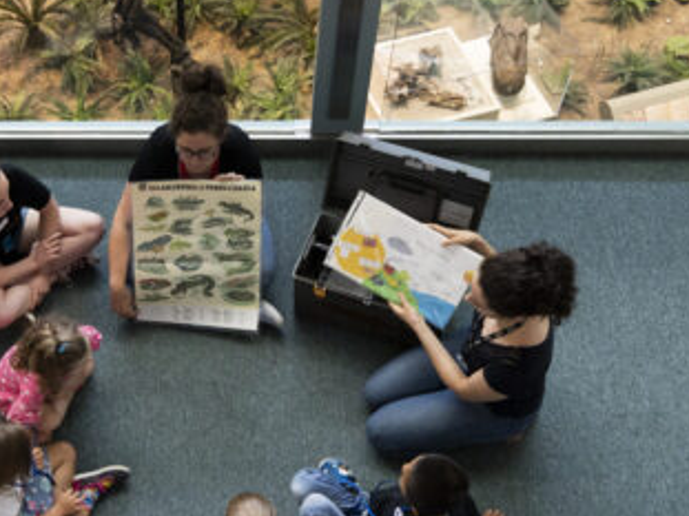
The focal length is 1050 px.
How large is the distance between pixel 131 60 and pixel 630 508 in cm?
232

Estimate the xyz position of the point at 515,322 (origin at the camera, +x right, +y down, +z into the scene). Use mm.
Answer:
(462, 176, 2954)

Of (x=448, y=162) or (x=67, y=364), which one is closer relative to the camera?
(x=67, y=364)

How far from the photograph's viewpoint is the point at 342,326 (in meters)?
3.69

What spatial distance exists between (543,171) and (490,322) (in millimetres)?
1260

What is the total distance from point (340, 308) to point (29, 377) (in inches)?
41.6

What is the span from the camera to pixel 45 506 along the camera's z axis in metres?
3.05

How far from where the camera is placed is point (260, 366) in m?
3.62

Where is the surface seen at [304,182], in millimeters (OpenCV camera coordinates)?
(-161, -296, 4143)

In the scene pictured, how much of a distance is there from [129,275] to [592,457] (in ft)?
5.51

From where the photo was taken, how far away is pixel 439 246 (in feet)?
11.3

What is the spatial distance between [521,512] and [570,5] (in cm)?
176

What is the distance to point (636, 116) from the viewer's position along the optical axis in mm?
4182

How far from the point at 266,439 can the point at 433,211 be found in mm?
949

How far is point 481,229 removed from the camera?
405cm

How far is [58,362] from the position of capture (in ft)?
9.78

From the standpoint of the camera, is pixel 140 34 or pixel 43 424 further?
pixel 140 34

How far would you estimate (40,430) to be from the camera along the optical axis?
3180 millimetres

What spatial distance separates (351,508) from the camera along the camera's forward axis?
312cm

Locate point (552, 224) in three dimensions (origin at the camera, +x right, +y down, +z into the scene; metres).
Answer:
(0.78, -0.13, 4.07)
